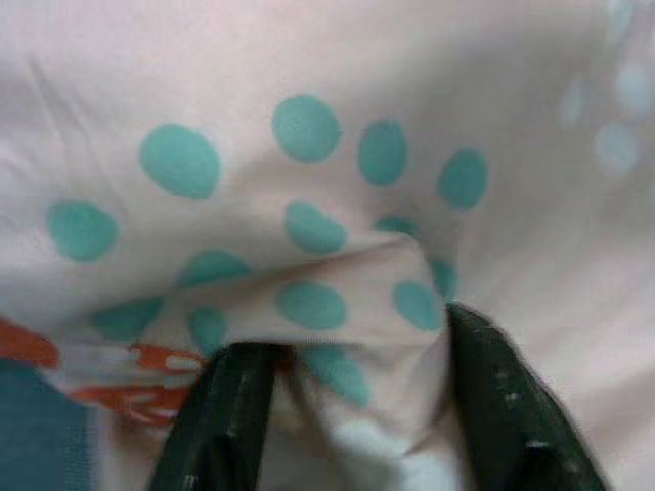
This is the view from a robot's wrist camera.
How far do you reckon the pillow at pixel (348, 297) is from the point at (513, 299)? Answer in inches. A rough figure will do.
2 in.
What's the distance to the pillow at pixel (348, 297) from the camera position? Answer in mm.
76 mm.
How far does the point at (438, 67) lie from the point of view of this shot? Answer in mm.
74 mm.
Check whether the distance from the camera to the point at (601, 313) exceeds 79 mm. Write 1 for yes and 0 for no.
1
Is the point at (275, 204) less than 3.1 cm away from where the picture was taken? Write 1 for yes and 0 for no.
0
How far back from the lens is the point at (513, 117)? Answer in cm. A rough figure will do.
9 cm.
